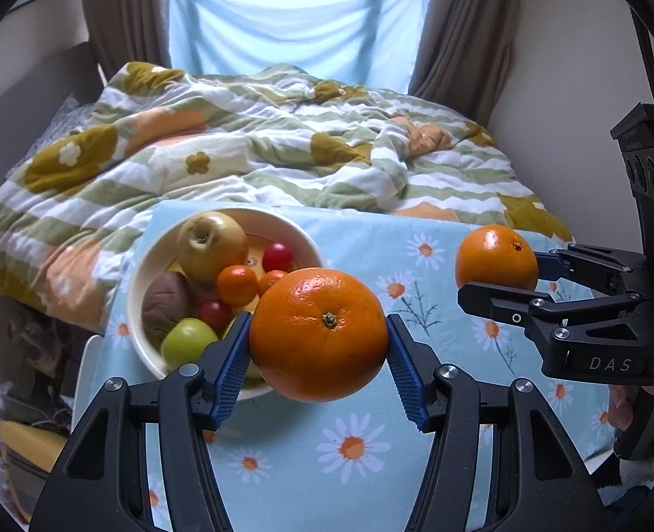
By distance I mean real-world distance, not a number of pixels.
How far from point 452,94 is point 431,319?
1366 mm

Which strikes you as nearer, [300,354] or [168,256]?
[300,354]

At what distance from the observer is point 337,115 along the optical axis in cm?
85.6

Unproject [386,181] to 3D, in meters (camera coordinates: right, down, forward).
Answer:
(0.132, -0.185, 0.571)

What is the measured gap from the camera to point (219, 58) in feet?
3.405

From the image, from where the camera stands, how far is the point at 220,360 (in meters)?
0.083

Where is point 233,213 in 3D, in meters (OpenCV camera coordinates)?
(-0.102, -0.057, 0.283)

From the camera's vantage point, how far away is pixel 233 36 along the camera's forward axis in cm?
94.5

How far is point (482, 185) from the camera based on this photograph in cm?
72.7

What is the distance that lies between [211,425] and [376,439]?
0.196m

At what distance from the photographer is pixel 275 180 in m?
0.604

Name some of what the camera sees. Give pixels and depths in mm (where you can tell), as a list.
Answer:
- green striped flower quilt (256, 146): 642 mm
- curtained window (295, 23)
- cream fruit bowl (145, 261): 233 mm
- light blue daisy cloth (353, 446): 201 mm

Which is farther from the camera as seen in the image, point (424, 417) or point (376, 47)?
point (376, 47)

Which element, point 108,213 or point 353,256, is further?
point 108,213

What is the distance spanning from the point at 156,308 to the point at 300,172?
21.15 inches

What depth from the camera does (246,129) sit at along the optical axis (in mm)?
715

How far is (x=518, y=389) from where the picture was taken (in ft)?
0.207

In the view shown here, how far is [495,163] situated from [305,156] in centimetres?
66.8
